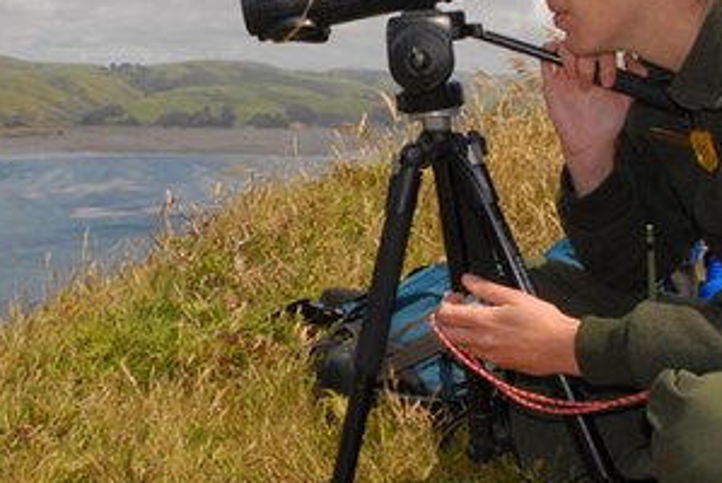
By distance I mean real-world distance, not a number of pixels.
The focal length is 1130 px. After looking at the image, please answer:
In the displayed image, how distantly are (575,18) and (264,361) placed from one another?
256cm

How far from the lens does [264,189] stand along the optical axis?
7212mm

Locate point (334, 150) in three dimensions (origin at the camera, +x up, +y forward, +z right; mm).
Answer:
(630, 7809, -186)

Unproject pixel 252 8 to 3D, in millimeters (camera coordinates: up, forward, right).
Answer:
(612, 2918, -285)

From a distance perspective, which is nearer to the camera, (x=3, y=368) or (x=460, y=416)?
(x=460, y=416)

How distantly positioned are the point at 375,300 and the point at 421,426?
42.4 inches

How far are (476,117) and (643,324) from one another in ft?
19.5

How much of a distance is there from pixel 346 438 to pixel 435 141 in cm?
83

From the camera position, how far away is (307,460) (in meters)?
3.79

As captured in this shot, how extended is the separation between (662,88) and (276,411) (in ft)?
6.80

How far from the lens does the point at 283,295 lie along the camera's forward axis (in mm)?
5663

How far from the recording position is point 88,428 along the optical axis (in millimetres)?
4256

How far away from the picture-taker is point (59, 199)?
7539cm

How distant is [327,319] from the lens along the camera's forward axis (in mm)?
5079

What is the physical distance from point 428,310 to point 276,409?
0.72 m

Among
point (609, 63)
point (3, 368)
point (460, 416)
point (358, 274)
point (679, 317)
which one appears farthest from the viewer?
point (358, 274)

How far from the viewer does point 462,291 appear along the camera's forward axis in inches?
122

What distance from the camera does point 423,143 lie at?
2931mm

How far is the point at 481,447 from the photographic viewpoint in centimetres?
359

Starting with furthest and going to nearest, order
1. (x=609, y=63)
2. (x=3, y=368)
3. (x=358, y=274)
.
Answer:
(x=358, y=274)
(x=3, y=368)
(x=609, y=63)

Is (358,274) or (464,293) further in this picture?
(358,274)

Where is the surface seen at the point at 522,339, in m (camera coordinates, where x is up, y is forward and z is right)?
(-0.22, 2.62, 0.37)
